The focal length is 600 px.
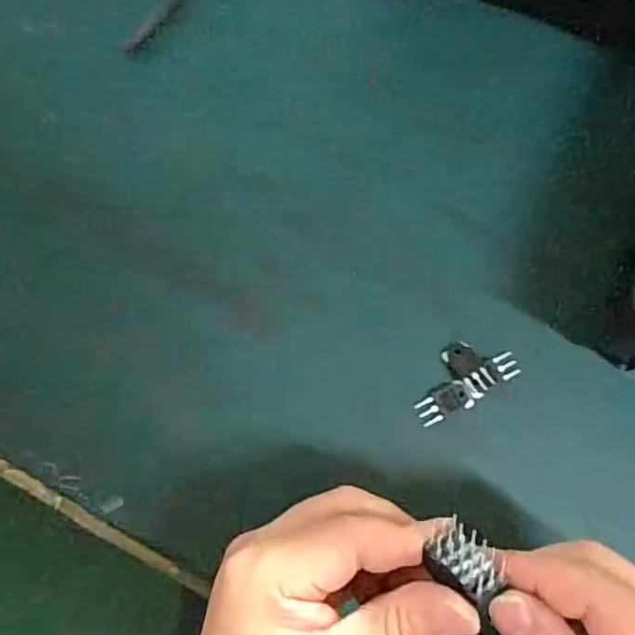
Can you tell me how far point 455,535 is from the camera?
23.5 centimetres

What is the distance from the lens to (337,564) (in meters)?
0.233

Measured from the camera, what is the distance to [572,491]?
0.334 meters

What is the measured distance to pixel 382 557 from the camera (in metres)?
0.236

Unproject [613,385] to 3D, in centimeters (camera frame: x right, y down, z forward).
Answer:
(16.9, 3.8, 33.3)

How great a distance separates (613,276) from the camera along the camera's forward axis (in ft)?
1.159

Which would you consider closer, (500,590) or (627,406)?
(500,590)

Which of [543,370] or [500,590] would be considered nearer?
[500,590]

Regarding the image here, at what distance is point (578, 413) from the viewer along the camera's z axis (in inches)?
13.34

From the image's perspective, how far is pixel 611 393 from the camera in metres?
0.333

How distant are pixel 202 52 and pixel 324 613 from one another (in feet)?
1.176

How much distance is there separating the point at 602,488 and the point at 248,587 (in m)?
0.209

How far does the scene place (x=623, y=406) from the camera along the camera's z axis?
0.330 metres

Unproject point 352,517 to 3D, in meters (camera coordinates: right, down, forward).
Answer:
(0.014, 0.080, 0.247)

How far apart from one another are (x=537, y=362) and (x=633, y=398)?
5.5 cm

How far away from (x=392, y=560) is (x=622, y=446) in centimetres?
16.9

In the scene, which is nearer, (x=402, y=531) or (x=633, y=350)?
(x=402, y=531)

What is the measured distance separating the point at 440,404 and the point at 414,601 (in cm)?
11.9

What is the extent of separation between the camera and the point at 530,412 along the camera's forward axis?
0.347m

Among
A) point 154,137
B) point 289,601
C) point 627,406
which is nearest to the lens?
point 289,601

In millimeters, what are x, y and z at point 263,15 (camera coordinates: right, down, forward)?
(-39, -218, 417)

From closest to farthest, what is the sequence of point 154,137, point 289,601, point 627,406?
point 289,601, point 627,406, point 154,137

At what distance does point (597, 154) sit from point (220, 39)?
0.883 feet
